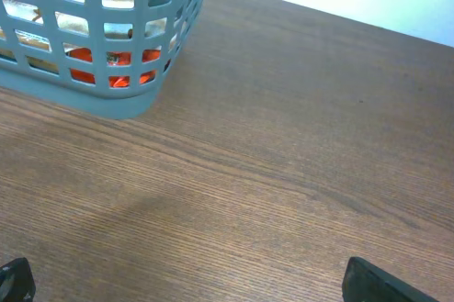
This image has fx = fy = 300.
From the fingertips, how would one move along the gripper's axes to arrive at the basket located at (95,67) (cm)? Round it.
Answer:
left 7, up 4 and forward 16
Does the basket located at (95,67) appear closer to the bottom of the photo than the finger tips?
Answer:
no
